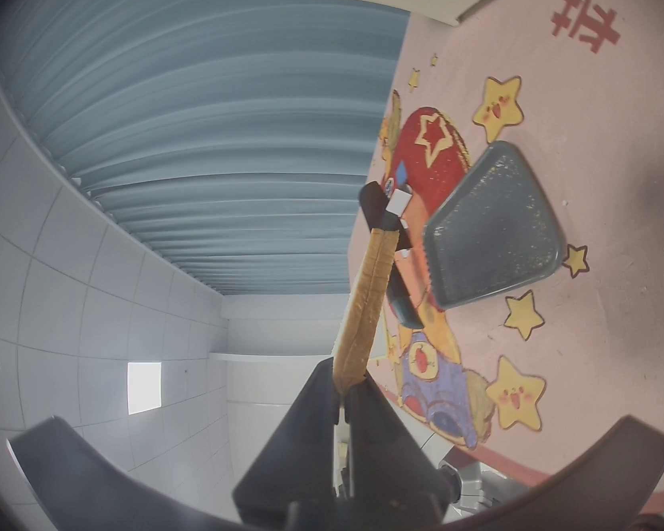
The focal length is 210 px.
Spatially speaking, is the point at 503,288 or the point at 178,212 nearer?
the point at 503,288

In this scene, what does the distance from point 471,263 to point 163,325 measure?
3036 millimetres

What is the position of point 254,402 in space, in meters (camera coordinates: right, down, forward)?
(-1.458, 2.548, 3.346)

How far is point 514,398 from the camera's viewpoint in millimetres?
110

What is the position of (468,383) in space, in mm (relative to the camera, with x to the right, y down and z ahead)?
(135, 121, 168)

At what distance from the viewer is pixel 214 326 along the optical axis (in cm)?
337.2

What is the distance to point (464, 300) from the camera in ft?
0.55

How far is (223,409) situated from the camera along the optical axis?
10.573 feet

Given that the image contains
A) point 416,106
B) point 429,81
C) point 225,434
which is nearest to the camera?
point 429,81

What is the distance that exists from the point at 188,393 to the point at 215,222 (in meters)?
2.57

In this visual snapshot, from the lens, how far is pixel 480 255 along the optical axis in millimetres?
146

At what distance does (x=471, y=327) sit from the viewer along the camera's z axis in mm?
169

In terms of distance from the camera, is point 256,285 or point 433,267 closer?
point 433,267

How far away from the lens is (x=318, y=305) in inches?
149.48

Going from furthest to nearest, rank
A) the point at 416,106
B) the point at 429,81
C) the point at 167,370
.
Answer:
the point at 167,370
the point at 416,106
the point at 429,81

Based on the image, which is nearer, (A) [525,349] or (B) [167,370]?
(A) [525,349]

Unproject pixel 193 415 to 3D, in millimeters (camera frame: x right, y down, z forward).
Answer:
(-2049, 2209, 2327)

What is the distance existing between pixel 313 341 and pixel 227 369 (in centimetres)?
176.9

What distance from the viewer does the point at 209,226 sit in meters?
1.59

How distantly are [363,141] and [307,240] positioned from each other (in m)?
1.11

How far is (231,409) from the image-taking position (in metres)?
3.31

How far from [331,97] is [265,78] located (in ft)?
0.89

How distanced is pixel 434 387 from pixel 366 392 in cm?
23.2
